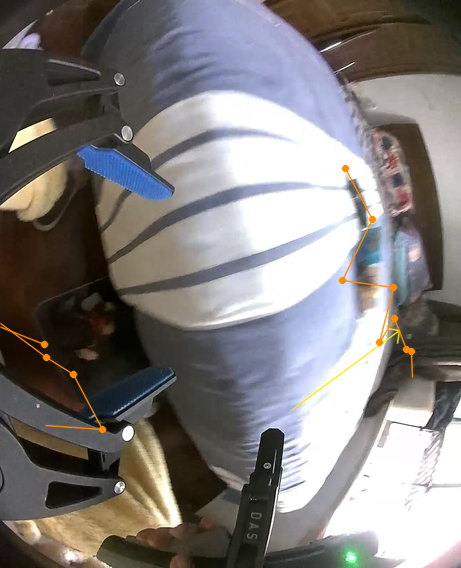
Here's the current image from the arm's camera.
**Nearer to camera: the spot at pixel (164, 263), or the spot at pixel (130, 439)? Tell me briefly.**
Looks like the spot at pixel (130, 439).

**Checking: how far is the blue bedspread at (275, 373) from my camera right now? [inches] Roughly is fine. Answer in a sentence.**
It's roughly 8 inches from the lens.

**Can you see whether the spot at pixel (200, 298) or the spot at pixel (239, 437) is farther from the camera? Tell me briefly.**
The spot at pixel (239, 437), by depth.

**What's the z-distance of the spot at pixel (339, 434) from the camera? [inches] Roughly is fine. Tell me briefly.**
16 inches or so.

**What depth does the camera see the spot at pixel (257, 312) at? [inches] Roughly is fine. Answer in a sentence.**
The depth is 7 inches.

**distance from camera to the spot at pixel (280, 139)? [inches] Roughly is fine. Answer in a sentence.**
It's roughly 7 inches from the lens.

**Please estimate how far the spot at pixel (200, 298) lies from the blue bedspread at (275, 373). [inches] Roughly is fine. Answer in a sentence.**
That's roughly 4 inches.

